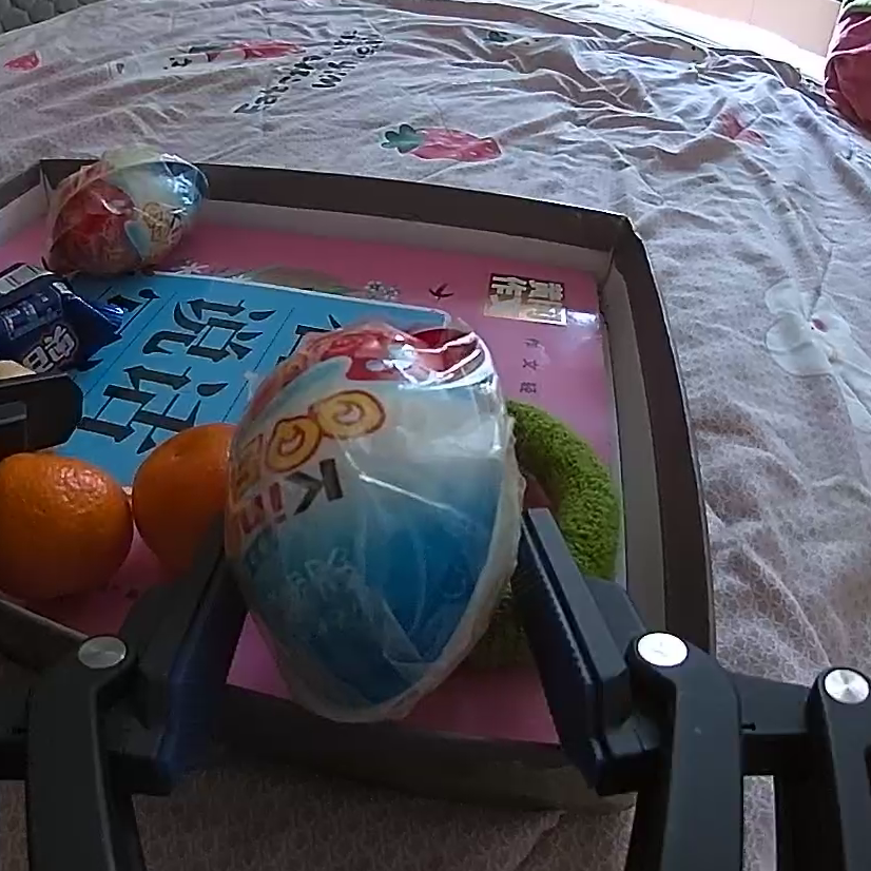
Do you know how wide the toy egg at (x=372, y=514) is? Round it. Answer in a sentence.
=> It's about 4 cm across.
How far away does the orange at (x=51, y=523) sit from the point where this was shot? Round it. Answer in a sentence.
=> The camera is 12 cm from the orange at (x=51, y=523).
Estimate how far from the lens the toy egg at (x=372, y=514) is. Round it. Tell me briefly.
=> Maybe 8 cm.
